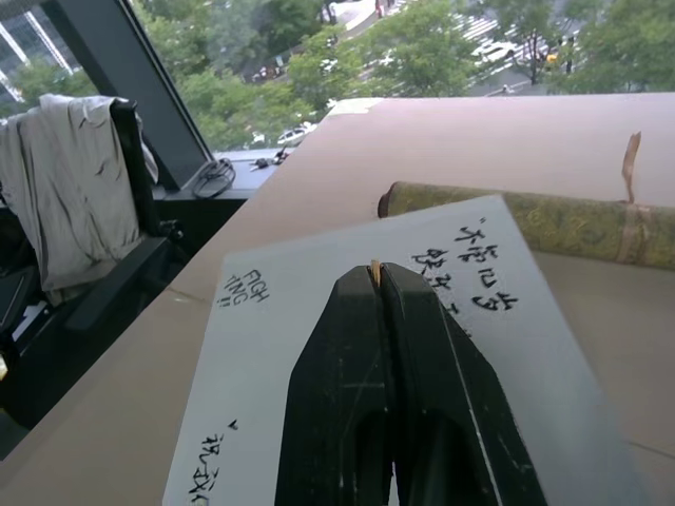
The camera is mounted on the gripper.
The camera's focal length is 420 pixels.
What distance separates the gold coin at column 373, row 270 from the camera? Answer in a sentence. The gold coin at column 373, row 270 has a depth from the camera of 10.0 cm.
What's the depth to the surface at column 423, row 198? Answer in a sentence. From where the picture was taken, the surface at column 423, row 198 is about 37.1 cm away.
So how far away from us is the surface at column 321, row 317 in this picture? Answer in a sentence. Relative to the camera, the surface at column 321, row 317 sits at a depth of 7.8 cm.
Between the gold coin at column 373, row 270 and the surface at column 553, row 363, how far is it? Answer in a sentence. A straight line from the surface at column 553, row 363 to the gold coin at column 373, row 270 would be 5.1 cm long.
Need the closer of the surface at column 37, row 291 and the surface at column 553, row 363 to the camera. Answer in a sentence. Looking at the surface at column 37, row 291 and the surface at column 553, row 363, what sits nearer the lens is the surface at column 553, row 363.
